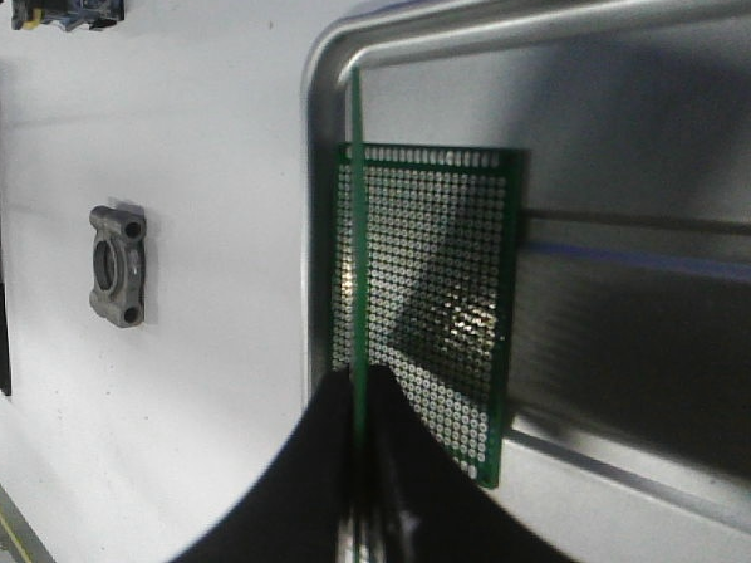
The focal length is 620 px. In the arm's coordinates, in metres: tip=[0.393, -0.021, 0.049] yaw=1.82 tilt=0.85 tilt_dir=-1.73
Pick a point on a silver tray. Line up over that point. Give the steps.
Silver tray: pixel (318, 111)
Where the gripper would land: (491, 373)
Gap right in the image: about -0.053 m
Gap up in the image: about 0.067 m
Image right, in the arm's axes = (cos(yaw), sin(yaw)) = (cos(1.82), sin(1.82)) = (-0.247, 0.969)
Image up, in the arm's axes = (-sin(yaw), cos(yaw)) = (-0.969, -0.247)
Move = gap right * image right + gap up * image up = -0.053 * (-0.247, 0.969) + 0.067 * (-0.969, -0.247) = (-0.052, -0.068) m
Goal = tip + move = (0.393, -0.021) + (-0.052, -0.068) = (0.341, -0.089) m
Length of the move = sqrt((-0.052)^2 + (-0.068)^2) = 0.086 m
Lined up to begin with (within 0.02 m)? 0.086 >= 0.02, so no
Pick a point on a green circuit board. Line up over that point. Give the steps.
Green circuit board: pixel (358, 211)
Where the gripper would land: (491, 373)
Gap right in the image: about -0.005 m
Gap up in the image: about 0.038 m
Image right, in the arm's axes = (cos(yaw), sin(yaw)) = (cos(1.82), sin(1.82)) = (-0.247, 0.969)
Image up, in the arm's axes = (-sin(yaw), cos(yaw)) = (-0.969, -0.247)
Move = gap right * image right + gap up * image up = -0.005 * (-0.247, 0.969) + 0.038 * (-0.969, -0.247) = (-0.036, -0.014) m
Goal = tip + move = (0.393, -0.021) + (-0.036, -0.014) = (0.357, -0.035) m
Length of the move = sqrt((-0.036)^2 + (-0.014)^2) = 0.039 m
Lined up to begin with (within 0.02 m)? 0.039 >= 0.02, so no
